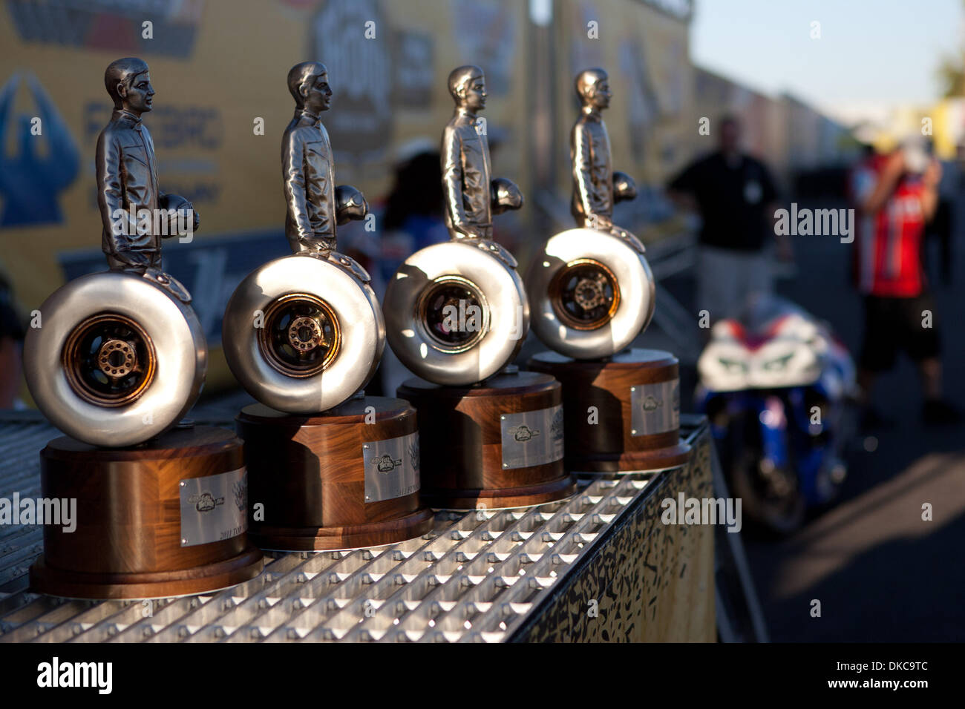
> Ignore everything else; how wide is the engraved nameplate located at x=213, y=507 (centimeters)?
8.4 centimeters
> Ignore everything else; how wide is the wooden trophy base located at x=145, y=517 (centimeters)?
17.0 centimeters
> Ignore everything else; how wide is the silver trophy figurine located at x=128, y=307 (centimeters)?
12.2 centimeters
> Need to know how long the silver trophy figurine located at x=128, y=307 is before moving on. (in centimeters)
32.4 centimeters
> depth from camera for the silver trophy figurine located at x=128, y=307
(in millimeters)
1420 millimeters
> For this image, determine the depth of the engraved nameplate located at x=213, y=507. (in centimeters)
144.3 centimeters
